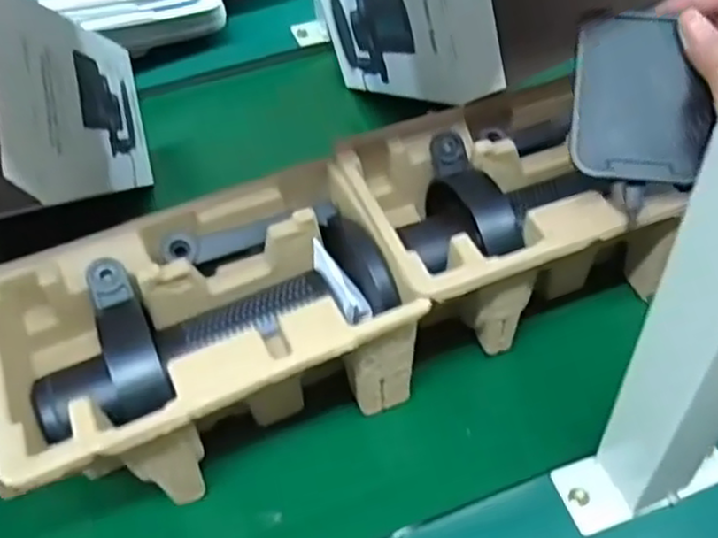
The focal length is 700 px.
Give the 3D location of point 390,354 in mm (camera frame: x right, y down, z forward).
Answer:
(19, 50, 410)

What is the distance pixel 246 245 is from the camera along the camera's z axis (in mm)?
453

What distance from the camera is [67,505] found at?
44.6 cm

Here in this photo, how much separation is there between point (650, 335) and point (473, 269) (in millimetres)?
107

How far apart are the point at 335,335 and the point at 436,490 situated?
6.20 inches

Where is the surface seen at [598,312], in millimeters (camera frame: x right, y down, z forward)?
(161, 29, 465)

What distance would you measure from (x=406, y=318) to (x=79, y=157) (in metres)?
0.234

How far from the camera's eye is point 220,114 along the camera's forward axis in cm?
67.7

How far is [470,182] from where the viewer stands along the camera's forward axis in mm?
438

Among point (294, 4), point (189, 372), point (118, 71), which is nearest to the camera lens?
point (189, 372)

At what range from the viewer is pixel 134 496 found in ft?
1.455

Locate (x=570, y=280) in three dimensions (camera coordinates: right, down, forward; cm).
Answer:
(15.2, 0.9, 49.6)

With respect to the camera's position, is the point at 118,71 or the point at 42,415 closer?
the point at 42,415

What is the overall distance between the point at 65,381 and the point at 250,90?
0.385 m

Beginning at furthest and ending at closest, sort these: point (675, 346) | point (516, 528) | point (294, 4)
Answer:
1. point (294, 4)
2. point (516, 528)
3. point (675, 346)

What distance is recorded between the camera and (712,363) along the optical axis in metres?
0.276

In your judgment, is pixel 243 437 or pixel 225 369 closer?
pixel 225 369

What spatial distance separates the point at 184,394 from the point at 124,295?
9.5cm

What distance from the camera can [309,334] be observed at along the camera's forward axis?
1.222 feet

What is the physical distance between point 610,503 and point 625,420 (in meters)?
0.063

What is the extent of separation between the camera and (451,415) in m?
0.472

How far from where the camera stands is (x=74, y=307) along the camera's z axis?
421mm

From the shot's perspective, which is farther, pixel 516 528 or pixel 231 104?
pixel 231 104
